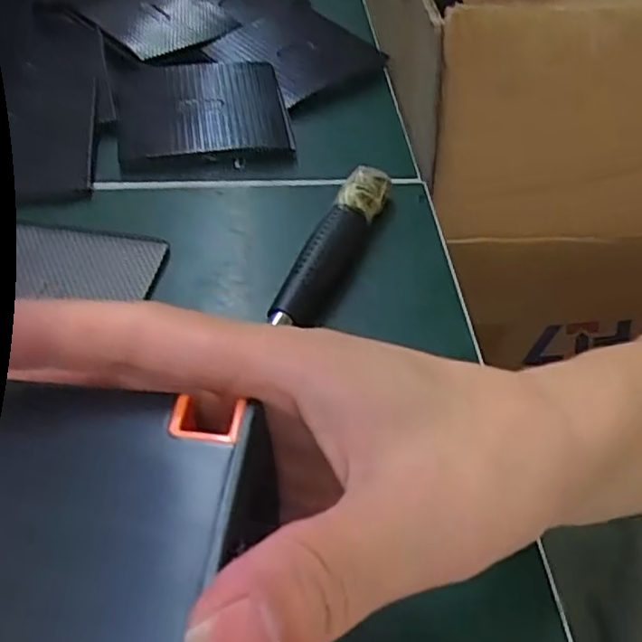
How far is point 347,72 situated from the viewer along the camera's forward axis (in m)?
0.507

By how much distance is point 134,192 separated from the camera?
41.1 centimetres

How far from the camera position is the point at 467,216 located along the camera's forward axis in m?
0.469

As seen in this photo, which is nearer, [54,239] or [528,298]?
[54,239]

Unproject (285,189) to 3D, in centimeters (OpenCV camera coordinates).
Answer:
(-2.2, -8.1, 42.2)

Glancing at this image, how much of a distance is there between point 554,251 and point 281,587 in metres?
0.412

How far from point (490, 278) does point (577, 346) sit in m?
0.135

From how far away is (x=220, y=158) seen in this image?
425 millimetres

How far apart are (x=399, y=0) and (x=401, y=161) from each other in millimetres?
102

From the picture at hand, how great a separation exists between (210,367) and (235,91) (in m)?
0.331

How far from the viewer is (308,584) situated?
5.36 inches

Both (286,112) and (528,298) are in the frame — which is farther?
(528,298)

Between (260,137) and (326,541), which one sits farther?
(260,137)

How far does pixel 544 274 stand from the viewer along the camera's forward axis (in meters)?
0.505

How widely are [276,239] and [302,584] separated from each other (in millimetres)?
277

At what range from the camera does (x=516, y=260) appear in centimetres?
49.1

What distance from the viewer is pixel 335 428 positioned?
0.538 feet

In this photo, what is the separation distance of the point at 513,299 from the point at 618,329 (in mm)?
122

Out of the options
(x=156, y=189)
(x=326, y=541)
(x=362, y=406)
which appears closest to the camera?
(x=326, y=541)

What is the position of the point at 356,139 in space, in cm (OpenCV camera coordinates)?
(2.4, -12.1, 45.6)

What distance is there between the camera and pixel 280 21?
20.44 inches

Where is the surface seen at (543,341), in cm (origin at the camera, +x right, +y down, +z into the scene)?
(18.5, 1.7, 56.6)

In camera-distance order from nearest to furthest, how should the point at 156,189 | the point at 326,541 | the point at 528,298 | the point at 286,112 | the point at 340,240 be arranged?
1. the point at 326,541
2. the point at 340,240
3. the point at 156,189
4. the point at 286,112
5. the point at 528,298
